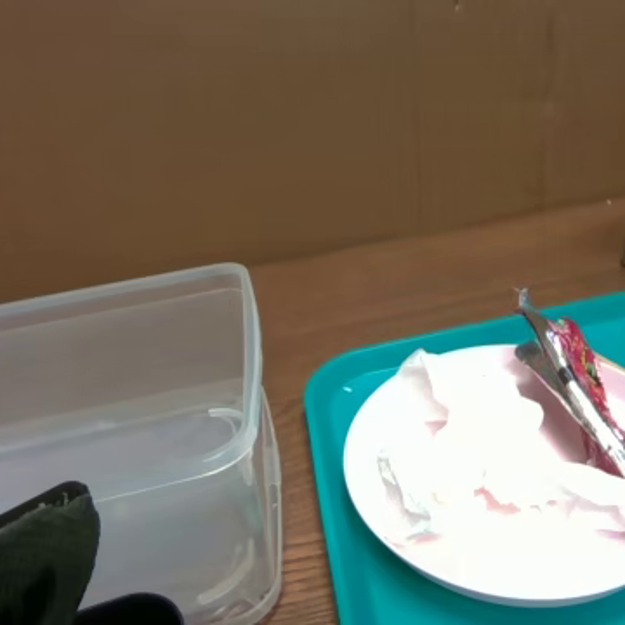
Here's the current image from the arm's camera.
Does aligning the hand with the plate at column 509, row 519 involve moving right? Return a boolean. true
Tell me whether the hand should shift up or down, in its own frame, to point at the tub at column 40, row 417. down
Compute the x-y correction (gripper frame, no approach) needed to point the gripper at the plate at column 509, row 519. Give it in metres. 0.069 m to the right; 0.141 m down
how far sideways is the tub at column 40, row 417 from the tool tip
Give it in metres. 0.222 m to the left
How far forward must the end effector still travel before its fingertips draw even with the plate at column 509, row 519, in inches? 5.3 in
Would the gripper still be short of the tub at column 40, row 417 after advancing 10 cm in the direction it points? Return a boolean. true
